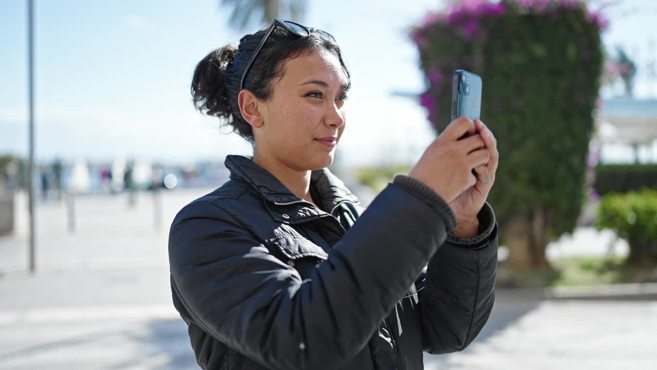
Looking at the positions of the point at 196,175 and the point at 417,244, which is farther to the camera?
the point at 196,175

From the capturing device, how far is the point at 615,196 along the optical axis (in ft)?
34.3

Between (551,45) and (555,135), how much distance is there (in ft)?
4.18

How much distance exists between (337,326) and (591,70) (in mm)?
8924

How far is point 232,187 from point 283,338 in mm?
472

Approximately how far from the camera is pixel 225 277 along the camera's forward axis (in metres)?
1.15

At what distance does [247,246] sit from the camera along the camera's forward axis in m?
1.21

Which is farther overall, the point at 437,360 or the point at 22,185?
the point at 22,185

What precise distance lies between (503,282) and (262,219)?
787cm

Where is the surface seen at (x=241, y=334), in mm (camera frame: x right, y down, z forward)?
(-157, 270, 1101)

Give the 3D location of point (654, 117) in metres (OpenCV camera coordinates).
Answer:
(10.84, -2.24, 20.30)

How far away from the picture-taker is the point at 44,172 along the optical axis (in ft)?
99.2

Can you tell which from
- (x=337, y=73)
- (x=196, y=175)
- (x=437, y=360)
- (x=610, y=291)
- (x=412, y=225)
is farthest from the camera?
(x=196, y=175)

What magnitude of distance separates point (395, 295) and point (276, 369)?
0.32 m

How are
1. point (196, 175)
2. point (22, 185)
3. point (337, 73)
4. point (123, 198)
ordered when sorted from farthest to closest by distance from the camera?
1. point (196, 175)
2. point (123, 198)
3. point (22, 185)
4. point (337, 73)

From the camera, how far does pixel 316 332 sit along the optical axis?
105cm

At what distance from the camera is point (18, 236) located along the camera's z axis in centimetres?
1588

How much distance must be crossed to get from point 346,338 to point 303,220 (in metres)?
0.38

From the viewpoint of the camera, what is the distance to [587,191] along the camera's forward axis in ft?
30.9

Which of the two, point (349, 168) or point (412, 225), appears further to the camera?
point (349, 168)

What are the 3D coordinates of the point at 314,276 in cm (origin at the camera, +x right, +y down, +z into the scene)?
(-2, 16, 108)

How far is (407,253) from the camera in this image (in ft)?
3.42

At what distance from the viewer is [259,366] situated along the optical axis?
1270 mm
